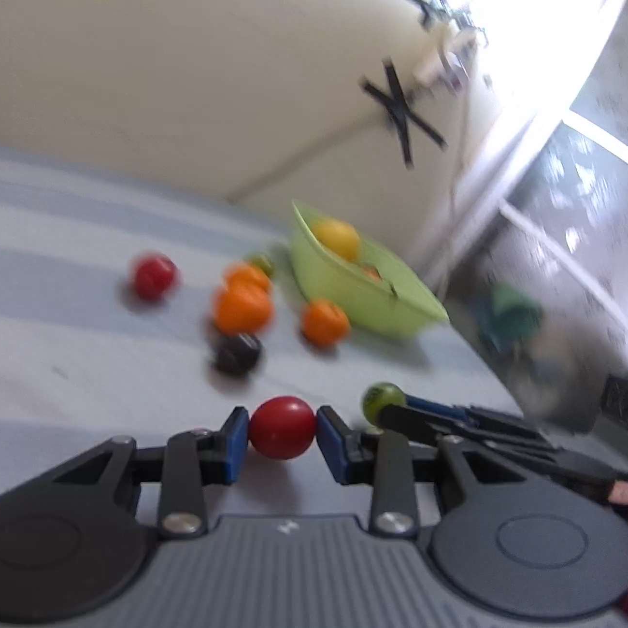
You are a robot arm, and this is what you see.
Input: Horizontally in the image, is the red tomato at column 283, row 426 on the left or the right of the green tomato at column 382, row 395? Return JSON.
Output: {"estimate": "left"}
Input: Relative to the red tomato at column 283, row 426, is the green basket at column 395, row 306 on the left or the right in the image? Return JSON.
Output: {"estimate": "right"}
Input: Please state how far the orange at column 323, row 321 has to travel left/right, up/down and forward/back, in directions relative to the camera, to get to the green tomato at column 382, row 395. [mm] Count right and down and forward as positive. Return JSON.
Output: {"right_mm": 31, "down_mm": 48, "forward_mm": -63}
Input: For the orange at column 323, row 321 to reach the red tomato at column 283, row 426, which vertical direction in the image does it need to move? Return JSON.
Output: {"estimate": "down"}
